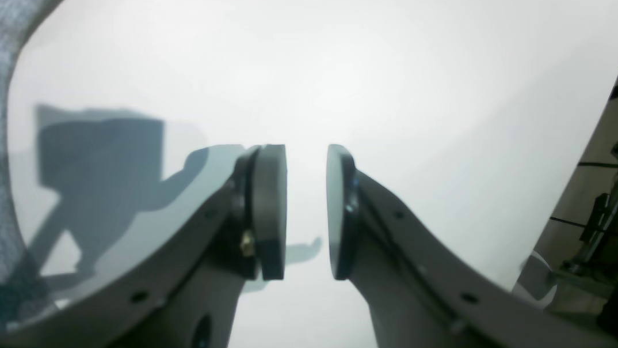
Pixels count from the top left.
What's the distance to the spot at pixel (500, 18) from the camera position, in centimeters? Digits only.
20.3
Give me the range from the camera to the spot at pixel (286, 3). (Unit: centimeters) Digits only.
14.4
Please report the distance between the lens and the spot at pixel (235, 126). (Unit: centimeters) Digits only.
15.3
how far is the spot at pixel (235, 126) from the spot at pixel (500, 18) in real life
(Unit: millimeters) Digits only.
184
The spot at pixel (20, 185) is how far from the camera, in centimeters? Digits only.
12.4
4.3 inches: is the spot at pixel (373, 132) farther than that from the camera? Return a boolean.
True
